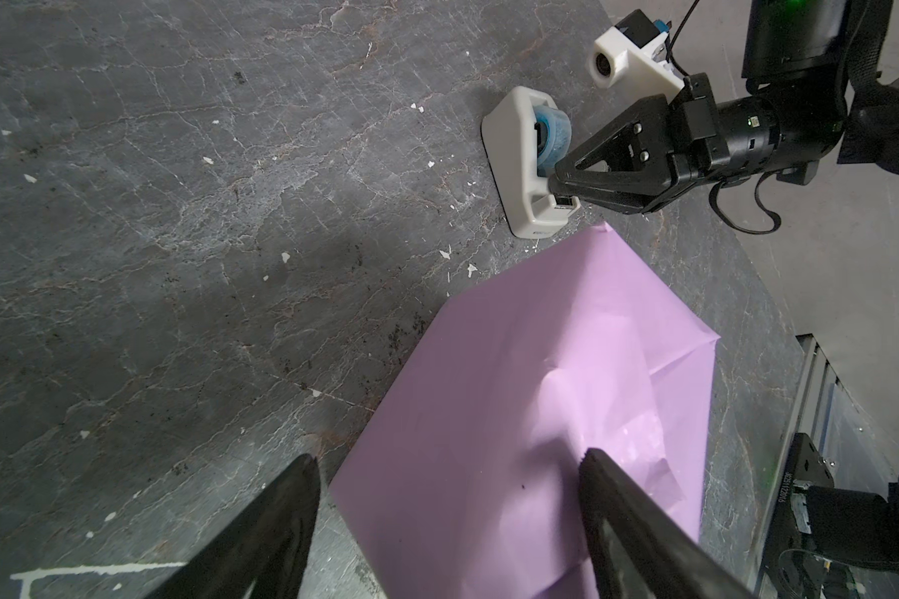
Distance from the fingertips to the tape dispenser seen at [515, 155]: 25.3 cm.
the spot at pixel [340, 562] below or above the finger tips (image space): Below.
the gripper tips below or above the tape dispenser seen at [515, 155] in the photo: Below.
